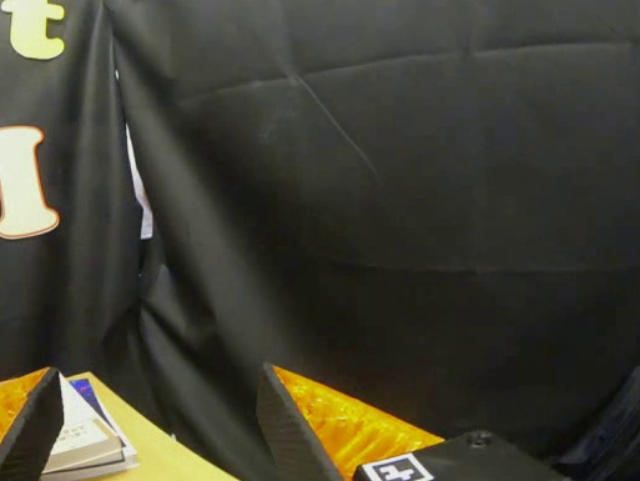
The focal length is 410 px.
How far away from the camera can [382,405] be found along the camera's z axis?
2.569 ft

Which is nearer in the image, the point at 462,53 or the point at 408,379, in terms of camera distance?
the point at 462,53

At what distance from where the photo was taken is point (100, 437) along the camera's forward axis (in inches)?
18.38

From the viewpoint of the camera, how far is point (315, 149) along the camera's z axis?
0.730 meters

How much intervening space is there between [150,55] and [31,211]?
22.49 inches

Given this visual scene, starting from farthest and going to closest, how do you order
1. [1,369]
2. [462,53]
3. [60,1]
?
[60,1], [1,369], [462,53]

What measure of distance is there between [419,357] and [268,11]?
830 millimetres

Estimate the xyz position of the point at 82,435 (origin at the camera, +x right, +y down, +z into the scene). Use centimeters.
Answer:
(-31.7, 35.3, 45.5)

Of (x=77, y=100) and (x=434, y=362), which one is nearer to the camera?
(x=434, y=362)

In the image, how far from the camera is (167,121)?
90.1 cm

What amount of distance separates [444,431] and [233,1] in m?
1.134

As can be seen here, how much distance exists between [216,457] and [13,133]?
1.213 metres

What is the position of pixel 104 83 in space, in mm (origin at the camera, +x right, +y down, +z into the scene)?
(-593, -525, 926)

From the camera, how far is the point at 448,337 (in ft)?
2.300

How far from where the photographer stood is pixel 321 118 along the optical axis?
2.327ft

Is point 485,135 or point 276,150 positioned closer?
point 485,135

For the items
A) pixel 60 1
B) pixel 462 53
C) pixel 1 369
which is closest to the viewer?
pixel 462 53

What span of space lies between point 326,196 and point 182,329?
56.8 centimetres

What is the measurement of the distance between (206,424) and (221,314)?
43.4 cm

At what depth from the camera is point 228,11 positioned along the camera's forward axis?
2.413 ft

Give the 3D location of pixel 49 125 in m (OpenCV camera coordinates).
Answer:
(-0.671, -0.337, 0.786)

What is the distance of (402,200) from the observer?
68.3 cm

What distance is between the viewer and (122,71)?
0.942 metres
